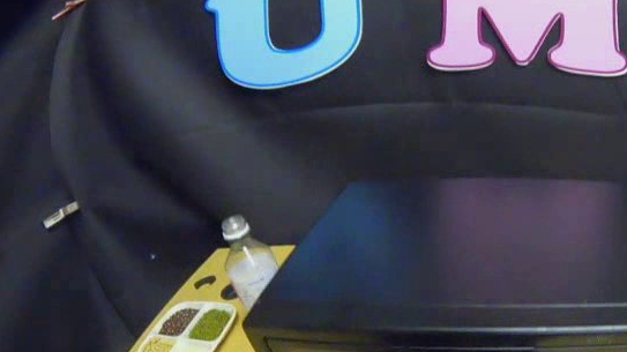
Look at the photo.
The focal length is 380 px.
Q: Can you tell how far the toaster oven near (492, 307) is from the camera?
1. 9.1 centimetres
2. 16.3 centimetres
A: 2
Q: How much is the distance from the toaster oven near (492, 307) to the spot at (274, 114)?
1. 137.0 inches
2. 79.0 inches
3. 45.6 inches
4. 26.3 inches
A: 4
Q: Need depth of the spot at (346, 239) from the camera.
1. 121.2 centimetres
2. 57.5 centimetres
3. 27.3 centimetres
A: 3
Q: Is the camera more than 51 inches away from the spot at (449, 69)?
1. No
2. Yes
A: 1
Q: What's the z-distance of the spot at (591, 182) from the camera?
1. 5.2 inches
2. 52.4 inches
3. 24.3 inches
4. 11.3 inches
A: 4
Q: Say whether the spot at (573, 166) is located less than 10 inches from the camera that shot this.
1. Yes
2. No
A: 2
